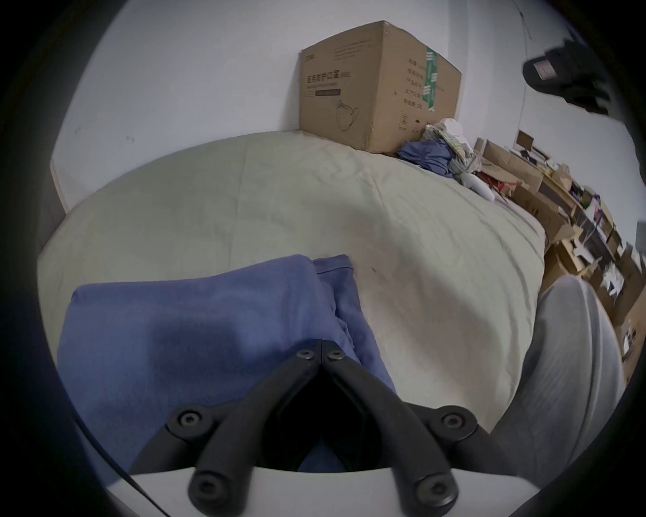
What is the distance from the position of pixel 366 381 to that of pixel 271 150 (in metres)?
0.59

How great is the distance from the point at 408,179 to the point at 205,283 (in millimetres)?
443

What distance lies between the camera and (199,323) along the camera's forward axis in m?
0.11

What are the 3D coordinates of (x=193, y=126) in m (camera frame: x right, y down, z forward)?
(-0.636, -0.652, 0.643)

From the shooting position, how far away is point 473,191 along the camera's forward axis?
1.487 ft

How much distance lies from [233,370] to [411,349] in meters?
0.13

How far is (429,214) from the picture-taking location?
0.28m

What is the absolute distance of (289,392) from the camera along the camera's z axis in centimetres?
6.1

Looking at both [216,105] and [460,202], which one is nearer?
[460,202]

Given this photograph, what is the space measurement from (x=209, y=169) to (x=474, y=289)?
560 millimetres

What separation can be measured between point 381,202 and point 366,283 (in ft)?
0.56

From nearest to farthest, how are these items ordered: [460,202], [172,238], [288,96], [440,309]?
1. [440,309]
2. [172,238]
3. [460,202]
4. [288,96]

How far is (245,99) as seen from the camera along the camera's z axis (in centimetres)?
68.9

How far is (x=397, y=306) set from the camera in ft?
0.51

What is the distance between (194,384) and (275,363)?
0.06 meters

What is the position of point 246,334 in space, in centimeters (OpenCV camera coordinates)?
(-4.9, 4.8, 11.0)

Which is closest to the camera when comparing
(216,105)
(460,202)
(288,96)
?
(460,202)

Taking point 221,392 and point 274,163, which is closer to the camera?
point 221,392

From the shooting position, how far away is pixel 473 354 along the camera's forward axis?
12.0 centimetres

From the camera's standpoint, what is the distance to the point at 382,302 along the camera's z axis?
158mm

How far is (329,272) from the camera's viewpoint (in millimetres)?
161

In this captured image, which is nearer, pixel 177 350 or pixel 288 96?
pixel 177 350

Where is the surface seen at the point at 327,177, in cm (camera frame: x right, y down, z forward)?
(0.8, -15.8, 34.6)
